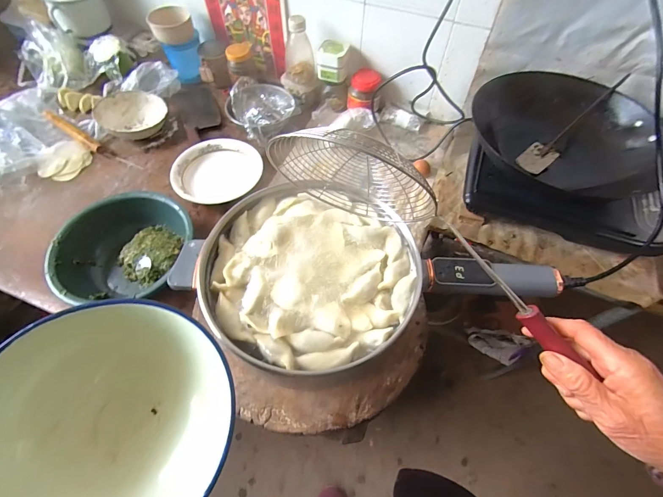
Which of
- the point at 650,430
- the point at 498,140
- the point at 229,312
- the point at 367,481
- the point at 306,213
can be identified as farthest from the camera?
the point at 367,481

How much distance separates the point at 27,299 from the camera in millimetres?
596

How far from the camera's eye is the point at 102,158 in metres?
0.79

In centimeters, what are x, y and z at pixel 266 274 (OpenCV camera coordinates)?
(-8.7, 3.5, 43.5)

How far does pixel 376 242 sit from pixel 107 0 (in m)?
1.10

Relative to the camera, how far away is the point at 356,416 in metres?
0.45

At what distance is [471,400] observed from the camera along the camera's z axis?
3.503 ft

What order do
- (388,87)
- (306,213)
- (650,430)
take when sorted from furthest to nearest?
(388,87) → (306,213) → (650,430)

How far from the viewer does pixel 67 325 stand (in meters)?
0.29

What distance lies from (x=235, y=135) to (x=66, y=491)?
76.3cm

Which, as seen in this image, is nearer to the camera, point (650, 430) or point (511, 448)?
point (650, 430)

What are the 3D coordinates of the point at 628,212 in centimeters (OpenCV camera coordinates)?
(50.0, -6.1, 55.3)

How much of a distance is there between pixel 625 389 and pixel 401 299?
0.22 metres

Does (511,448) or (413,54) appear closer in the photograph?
(413,54)

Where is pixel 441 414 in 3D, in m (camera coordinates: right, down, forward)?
(0.358, 0.541, 1.070)

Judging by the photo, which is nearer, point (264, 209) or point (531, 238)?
point (264, 209)

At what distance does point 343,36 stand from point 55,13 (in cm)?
75.2

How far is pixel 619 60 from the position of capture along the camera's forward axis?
23.26 inches

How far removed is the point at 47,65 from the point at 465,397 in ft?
5.11

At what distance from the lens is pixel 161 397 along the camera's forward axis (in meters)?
0.32

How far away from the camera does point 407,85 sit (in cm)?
81.7

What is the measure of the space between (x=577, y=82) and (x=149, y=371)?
788 millimetres

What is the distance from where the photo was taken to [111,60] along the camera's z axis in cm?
85.1
